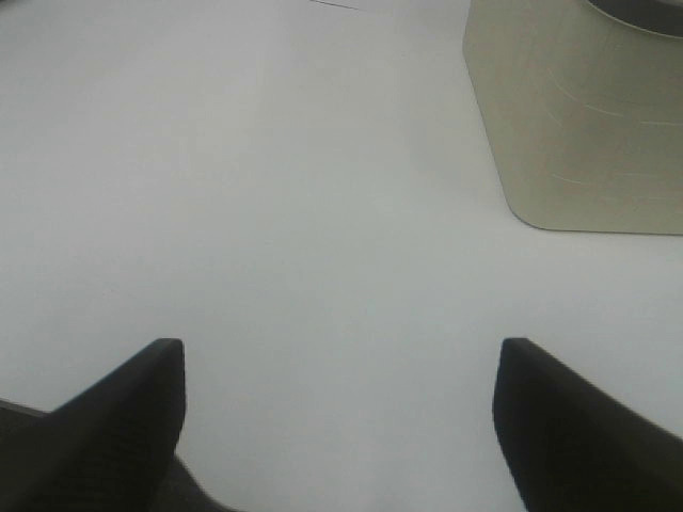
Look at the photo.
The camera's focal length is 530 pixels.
Is the beige bin at [576, 140] less than 28 inches from the camera?
Yes.
what is distance of the spot at pixel [658, 86] to the camera
No need to be exact.
Roughly 14 inches.
What's the range from the camera to the spot at pixel [256, 193]? No need to be exact.
Roughly 18 inches.
How far away does the spot at pixel [168, 90] sit from the point where this was shot? No need to be exact.
Roughly 21 inches.
In this picture, how far from the camera is the spot at pixel [176, 474]? No need to be exact.
Roughly 12 inches.
